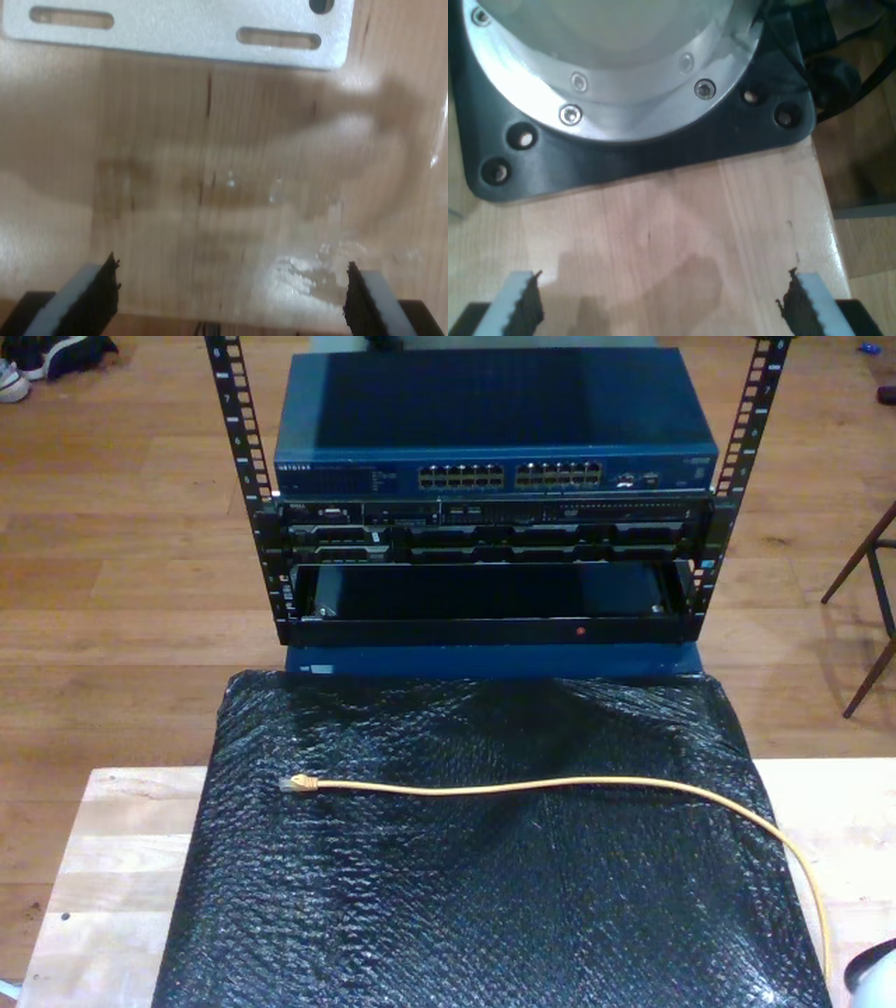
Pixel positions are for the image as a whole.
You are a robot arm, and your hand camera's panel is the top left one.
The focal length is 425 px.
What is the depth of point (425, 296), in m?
0.179
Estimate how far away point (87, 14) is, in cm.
15.7
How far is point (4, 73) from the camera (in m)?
0.163
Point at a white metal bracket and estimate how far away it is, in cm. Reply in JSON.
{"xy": [174, 31], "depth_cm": 15.8}
